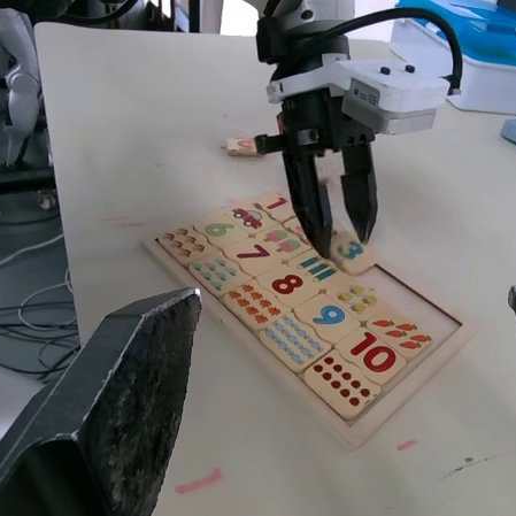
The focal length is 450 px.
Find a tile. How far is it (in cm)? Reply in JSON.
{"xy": [333, 378], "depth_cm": 24.3}
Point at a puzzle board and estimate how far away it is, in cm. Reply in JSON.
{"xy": [352, 344], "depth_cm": 26.3}
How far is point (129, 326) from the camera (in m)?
0.071
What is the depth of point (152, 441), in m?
0.073
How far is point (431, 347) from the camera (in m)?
0.270
